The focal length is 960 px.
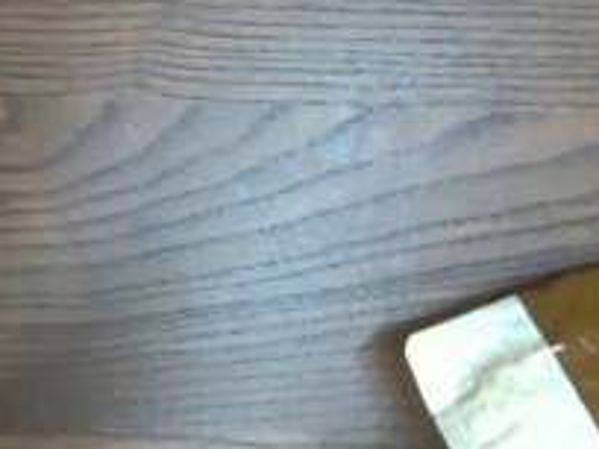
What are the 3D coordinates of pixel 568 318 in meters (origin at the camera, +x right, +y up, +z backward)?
(0.088, -0.032, -0.340)

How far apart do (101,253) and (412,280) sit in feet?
0.38

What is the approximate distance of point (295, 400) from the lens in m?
0.35

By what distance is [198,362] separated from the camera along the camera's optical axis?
346mm

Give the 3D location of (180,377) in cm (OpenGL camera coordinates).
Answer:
(-4.4, -5.6, -34.4)

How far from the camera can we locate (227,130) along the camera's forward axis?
13.82 inches

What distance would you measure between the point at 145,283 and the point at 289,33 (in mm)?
105

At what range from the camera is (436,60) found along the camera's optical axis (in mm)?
369

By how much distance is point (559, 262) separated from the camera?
1.236 feet

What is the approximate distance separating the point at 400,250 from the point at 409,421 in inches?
2.48

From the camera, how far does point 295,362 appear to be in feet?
1.16

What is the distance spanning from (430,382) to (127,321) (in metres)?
0.11

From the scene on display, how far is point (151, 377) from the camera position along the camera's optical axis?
0.34 metres

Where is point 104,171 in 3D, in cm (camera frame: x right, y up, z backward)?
(-7.1, 1.9, -34.1)

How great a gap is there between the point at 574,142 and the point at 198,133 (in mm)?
140

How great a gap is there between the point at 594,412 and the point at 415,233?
8.8 cm

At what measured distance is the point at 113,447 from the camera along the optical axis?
1.110ft

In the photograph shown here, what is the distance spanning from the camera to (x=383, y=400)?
0.36m
